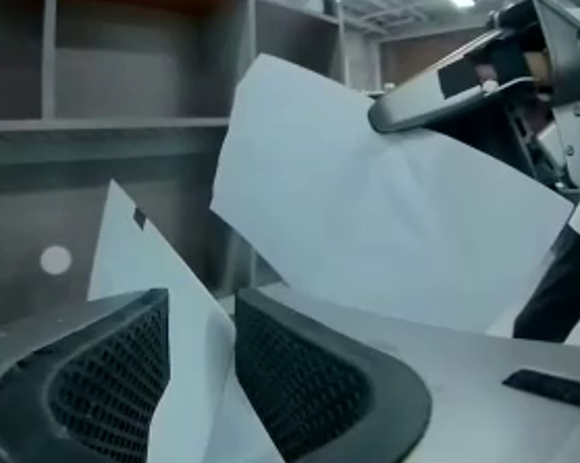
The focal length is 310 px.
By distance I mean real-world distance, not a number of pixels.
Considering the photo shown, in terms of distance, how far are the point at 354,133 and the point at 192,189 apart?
41.5 cm

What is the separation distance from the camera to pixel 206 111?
0.547 m

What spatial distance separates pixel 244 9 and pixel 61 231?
0.475 meters

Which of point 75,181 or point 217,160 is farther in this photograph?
point 217,160

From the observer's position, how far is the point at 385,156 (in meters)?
0.222

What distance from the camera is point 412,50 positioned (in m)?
4.634

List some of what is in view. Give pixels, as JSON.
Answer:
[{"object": "cover", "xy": [150, 270]}]

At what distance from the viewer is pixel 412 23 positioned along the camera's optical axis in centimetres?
438.9

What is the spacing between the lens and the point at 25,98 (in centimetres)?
31.7

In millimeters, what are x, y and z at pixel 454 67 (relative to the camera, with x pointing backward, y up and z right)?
(-174, 92, 106)

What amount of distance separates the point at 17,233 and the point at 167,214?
0.260 m

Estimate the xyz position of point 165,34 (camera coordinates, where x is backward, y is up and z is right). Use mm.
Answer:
(-440, 339, -206)

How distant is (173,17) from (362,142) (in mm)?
451

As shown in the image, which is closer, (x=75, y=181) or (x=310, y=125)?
(x=310, y=125)

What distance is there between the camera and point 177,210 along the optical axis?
56.5 centimetres

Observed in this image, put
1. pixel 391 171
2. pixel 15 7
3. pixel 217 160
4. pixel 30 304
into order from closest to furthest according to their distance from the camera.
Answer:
pixel 391 171
pixel 15 7
pixel 30 304
pixel 217 160

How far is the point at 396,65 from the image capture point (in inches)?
192.82

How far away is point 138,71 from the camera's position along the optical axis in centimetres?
42.9
